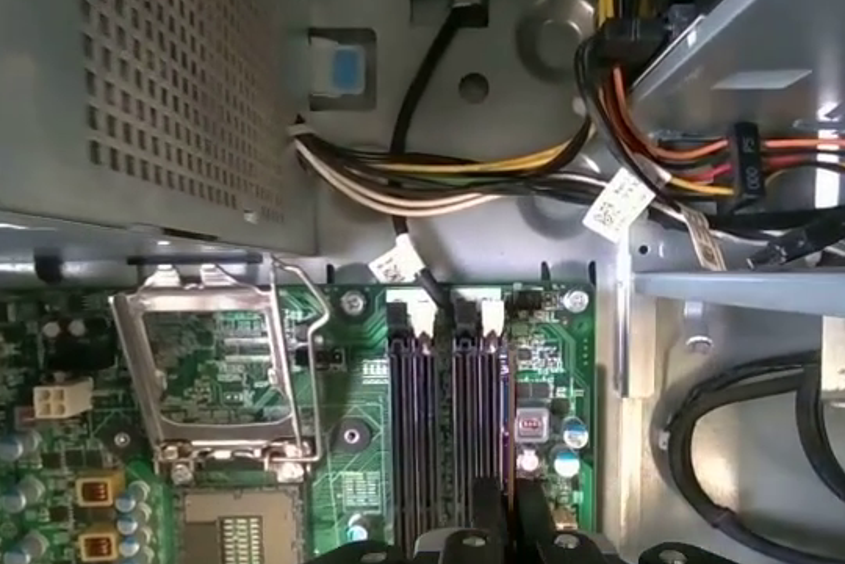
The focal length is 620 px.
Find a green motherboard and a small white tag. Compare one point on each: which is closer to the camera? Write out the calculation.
Green motherboard: at (82, 517), depth ~ 20.1 cm
Small white tag: at (625, 199), depth ~ 17.6 cm
Comparison: 17.6 < 20.1
Answer: small white tag
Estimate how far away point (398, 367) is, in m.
0.20
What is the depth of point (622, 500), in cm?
22.2
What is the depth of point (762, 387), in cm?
20.8
